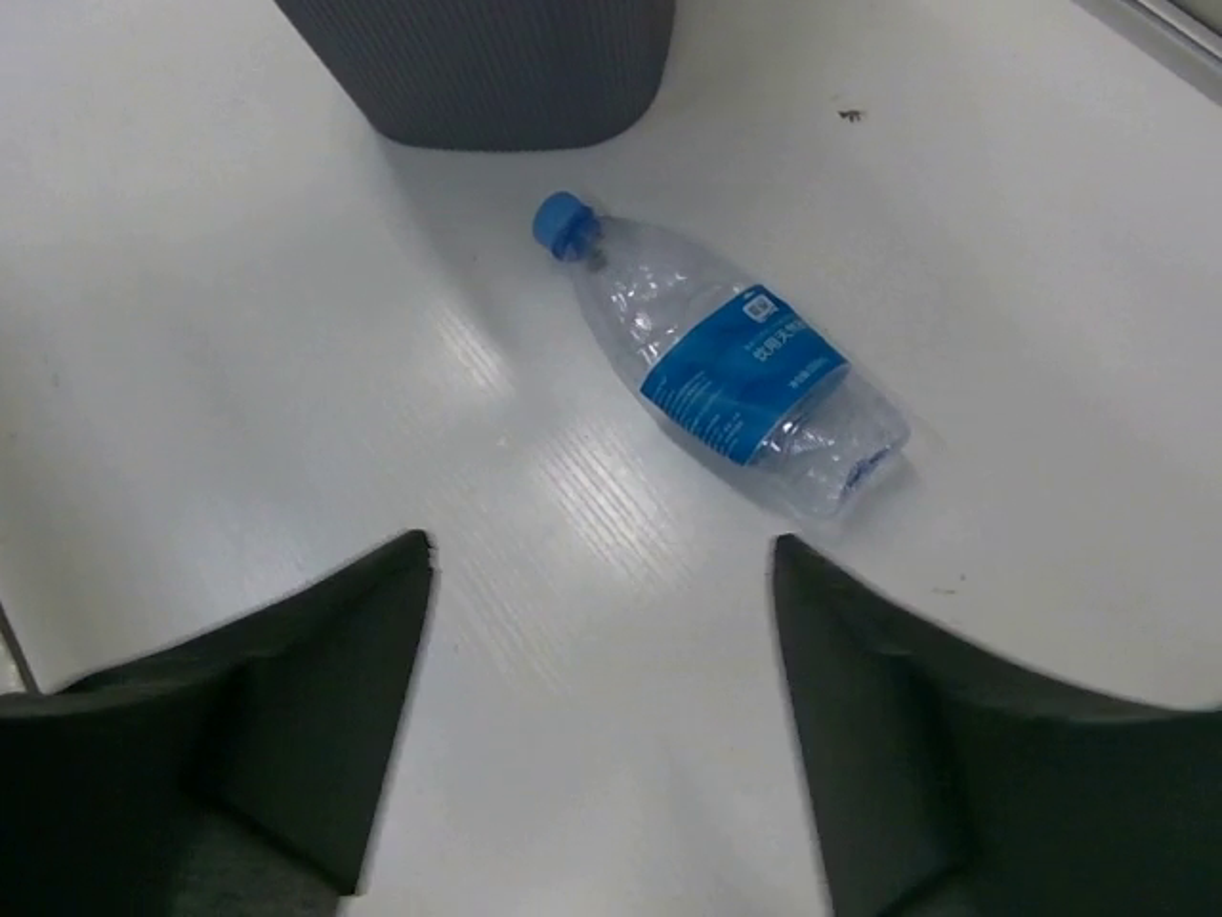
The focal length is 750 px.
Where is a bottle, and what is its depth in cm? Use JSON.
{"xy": [711, 348], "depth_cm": 35.2}
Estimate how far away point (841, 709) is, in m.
0.093
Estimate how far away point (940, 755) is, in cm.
6.4
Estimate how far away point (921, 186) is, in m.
0.413
